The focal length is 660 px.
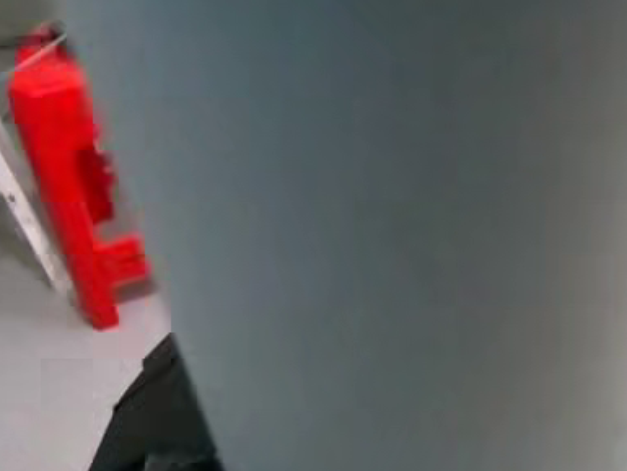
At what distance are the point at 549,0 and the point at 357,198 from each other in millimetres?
17

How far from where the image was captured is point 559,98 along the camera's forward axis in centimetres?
3.7

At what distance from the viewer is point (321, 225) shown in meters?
0.044

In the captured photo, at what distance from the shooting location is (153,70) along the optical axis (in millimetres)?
43

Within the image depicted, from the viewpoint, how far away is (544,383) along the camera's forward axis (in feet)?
0.163

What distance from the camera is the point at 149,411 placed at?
69 millimetres

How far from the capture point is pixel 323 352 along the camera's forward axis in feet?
0.165

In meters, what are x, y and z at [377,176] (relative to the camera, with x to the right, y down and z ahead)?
(0.004, -0.004, 0.041)

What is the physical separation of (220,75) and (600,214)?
26 mm

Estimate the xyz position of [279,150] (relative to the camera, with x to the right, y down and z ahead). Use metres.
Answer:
(-0.002, -0.005, 0.041)

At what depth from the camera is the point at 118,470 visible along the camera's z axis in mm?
65

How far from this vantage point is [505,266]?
4.4cm

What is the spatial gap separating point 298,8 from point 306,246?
0.054 feet

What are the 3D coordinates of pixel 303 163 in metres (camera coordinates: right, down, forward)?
(-0.001, -0.004, 0.041)

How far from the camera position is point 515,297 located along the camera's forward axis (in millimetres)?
45

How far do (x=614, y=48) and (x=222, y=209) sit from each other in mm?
28
